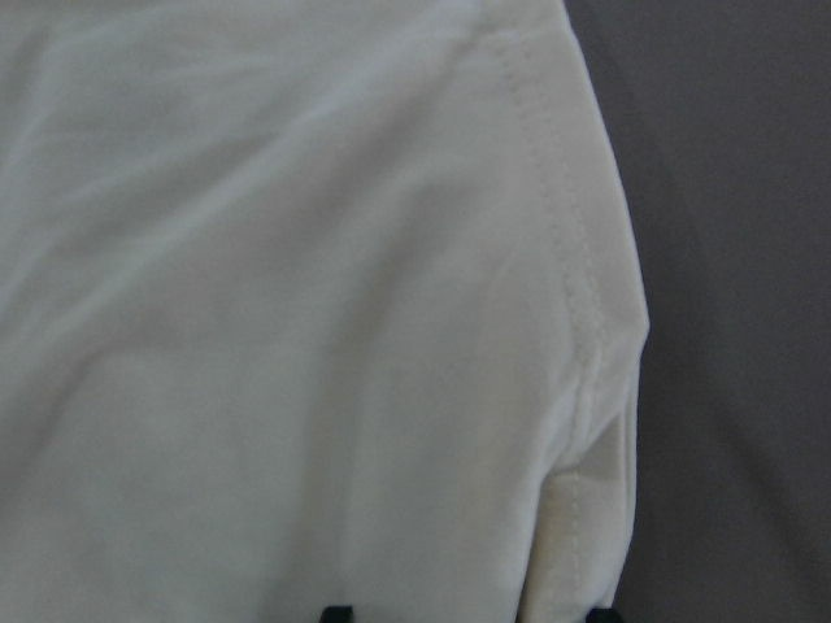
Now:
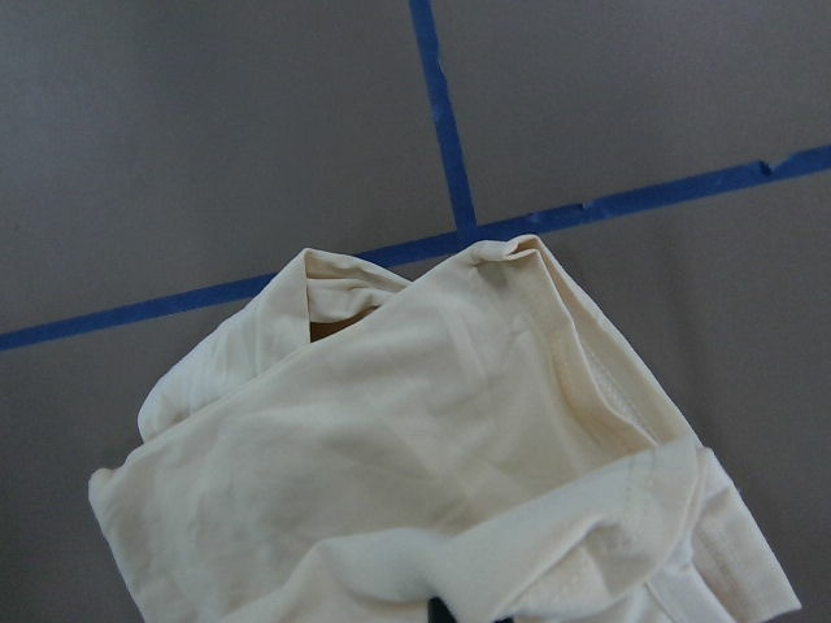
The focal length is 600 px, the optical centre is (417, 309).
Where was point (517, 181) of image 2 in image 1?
out of view
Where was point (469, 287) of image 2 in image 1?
out of view
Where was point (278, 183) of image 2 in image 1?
out of view
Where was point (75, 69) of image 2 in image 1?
out of view
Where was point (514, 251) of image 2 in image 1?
out of view
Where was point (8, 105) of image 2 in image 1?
out of view
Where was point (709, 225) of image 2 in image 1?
out of view
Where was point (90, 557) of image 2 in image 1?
out of view
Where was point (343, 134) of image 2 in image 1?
out of view
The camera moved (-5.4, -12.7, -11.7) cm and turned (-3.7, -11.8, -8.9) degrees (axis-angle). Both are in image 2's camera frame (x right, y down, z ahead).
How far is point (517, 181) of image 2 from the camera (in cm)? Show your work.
Same point in image 1: out of view, so can't triangulate
Depth ≈ 27.8 cm
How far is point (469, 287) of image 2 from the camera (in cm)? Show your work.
Same point in image 1: out of view, so can't triangulate
Depth ≈ 27.9 cm
